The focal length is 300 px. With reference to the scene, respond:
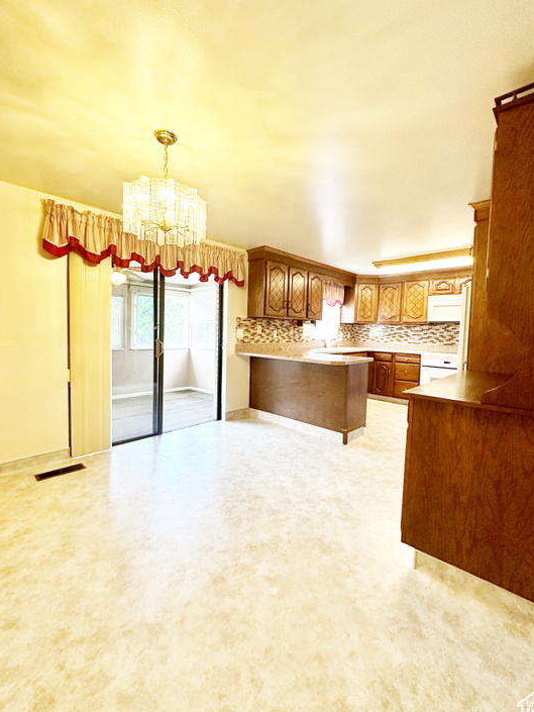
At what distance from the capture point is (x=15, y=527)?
6.25ft

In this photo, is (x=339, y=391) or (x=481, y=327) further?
(x=339, y=391)

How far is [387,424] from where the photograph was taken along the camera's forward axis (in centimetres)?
415

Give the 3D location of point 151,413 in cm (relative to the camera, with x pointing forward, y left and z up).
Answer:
(409, 154, -76)

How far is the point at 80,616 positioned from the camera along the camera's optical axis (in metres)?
1.33

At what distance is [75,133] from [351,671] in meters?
2.86

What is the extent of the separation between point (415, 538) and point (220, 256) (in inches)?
134

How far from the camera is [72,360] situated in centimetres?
283

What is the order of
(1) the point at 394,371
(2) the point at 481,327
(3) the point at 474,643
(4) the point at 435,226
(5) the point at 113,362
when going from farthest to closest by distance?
1. (1) the point at 394,371
2. (5) the point at 113,362
3. (4) the point at 435,226
4. (2) the point at 481,327
5. (3) the point at 474,643

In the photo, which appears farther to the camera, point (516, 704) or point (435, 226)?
point (435, 226)

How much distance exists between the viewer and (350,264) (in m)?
4.89

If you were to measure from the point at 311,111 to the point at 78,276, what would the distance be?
2402 mm

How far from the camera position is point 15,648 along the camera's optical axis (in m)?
1.20

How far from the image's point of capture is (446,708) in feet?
3.34

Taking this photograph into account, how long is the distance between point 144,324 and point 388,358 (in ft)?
13.4

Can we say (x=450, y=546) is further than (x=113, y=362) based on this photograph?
No

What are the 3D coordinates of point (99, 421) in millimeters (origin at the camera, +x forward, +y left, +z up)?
(3023, 1654, -641)

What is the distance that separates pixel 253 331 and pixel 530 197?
11.4ft

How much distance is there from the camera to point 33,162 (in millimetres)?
2045

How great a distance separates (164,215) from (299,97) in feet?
3.00

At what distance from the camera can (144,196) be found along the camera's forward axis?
66.8 inches

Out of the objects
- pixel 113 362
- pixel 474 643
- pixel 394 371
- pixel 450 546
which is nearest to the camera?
pixel 474 643

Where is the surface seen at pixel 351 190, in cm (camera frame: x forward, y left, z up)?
(232, -67, 131)
